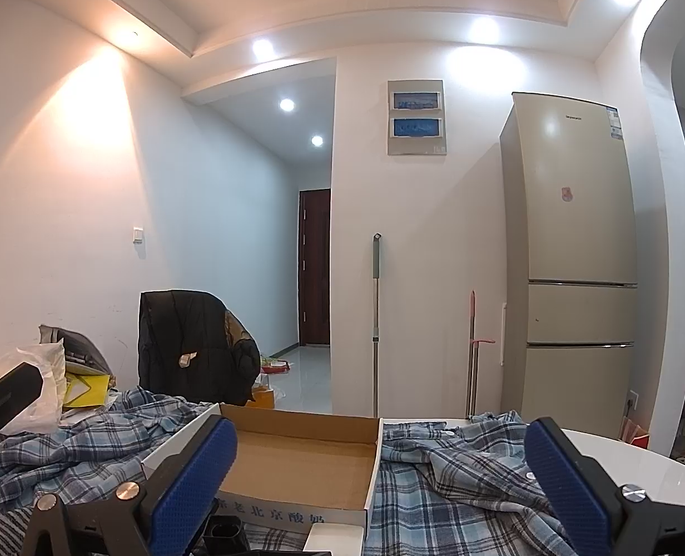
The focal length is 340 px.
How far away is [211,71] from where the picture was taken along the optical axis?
2063 millimetres

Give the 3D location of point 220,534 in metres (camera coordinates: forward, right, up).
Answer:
(0.209, -0.108, -0.204)

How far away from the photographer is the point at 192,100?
234.1 cm

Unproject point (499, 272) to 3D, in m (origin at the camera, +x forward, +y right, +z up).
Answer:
(1.652, 0.813, 0.044)

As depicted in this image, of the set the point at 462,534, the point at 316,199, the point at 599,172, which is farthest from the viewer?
the point at 316,199

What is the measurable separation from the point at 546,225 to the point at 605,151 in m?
0.479

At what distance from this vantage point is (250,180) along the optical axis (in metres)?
3.498

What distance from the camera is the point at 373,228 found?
184.2 centimetres

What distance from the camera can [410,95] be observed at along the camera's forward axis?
1786 millimetres

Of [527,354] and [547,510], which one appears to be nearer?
[547,510]

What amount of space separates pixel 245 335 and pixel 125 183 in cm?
132.4

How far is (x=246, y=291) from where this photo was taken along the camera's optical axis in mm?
3429

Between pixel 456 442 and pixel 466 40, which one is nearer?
pixel 456 442

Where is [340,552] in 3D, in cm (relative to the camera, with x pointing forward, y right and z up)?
(19.9, -0.7, -20.7)

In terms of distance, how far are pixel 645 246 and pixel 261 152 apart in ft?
12.096

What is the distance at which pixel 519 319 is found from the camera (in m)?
1.324

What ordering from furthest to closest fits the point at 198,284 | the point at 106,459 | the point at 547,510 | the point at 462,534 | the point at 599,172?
1. the point at 198,284
2. the point at 599,172
3. the point at 106,459
4. the point at 462,534
5. the point at 547,510

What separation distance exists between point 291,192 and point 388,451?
14.707 ft

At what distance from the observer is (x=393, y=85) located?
1814 millimetres

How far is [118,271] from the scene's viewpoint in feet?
5.928

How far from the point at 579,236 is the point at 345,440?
1227mm

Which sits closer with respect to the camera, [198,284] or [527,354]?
[527,354]

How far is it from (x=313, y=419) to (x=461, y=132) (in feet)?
5.849
